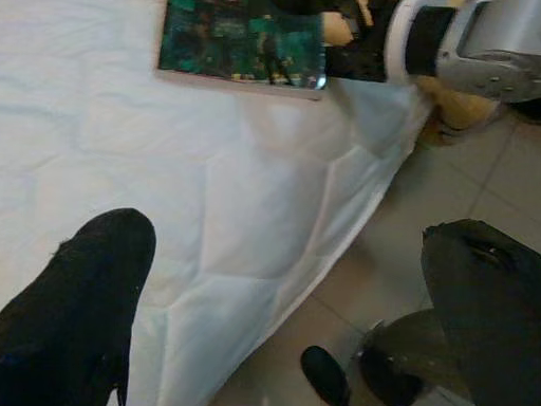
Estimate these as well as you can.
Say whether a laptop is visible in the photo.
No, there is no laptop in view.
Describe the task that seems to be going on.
A robot arm seems to be handling a book on a white padded surface.
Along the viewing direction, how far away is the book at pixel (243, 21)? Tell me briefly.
Maybe 0.368 metres.
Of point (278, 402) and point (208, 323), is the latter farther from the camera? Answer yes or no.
no
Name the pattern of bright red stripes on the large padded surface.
It has no red stripes; it is plain white.
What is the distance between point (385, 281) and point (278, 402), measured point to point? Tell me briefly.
0.335 metres or so.
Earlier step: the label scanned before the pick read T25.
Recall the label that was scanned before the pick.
T25
